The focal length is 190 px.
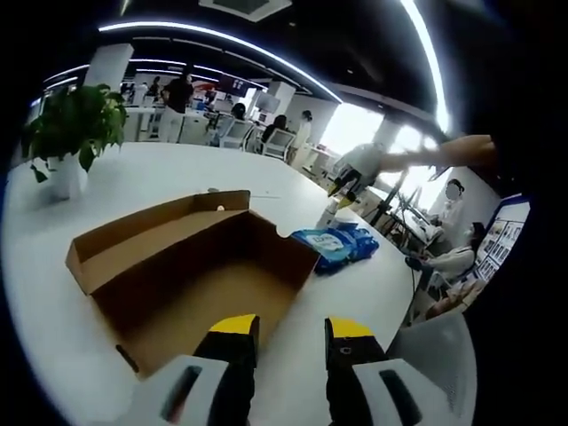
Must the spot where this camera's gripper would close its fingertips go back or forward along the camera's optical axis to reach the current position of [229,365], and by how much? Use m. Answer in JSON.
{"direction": "back", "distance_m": 0.069}

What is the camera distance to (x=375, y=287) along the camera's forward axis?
0.45 m

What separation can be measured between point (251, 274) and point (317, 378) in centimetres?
20.9

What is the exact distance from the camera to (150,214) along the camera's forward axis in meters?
0.28

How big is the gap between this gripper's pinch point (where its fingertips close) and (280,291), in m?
0.20

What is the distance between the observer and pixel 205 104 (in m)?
3.77

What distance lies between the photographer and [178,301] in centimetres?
21.9

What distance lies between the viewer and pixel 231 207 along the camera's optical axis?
354 mm

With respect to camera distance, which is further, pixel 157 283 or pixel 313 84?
pixel 313 84

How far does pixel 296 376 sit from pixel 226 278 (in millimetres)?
193

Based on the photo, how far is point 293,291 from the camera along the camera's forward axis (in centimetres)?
32.9

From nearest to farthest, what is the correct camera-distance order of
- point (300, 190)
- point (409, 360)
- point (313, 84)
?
point (409, 360)
point (300, 190)
point (313, 84)

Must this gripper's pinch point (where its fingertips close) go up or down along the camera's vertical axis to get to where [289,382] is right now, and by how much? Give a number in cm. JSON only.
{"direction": "down", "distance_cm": 15.1}

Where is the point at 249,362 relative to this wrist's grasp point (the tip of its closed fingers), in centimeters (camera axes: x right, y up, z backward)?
(-1.6, -0.7, 5.8)

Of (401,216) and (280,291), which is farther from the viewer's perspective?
(401,216)

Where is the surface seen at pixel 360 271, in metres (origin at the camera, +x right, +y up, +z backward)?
(0.192, -0.113, -0.492)

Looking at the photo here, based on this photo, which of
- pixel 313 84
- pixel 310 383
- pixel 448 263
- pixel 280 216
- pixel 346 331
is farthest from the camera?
pixel 313 84

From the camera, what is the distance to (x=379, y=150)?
0.39m

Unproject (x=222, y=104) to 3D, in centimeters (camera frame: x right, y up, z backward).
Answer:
(-116.9, 212.0, -245.0)

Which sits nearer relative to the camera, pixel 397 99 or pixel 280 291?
pixel 280 291

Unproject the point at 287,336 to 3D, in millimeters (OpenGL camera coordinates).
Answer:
(-6, -161, -253)

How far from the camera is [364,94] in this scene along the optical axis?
10.412 feet

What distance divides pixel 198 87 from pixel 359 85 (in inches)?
181.50

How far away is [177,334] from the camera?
0.591ft

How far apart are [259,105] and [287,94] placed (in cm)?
221.8

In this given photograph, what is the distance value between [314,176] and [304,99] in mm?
2644

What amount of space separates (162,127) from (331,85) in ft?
12.82
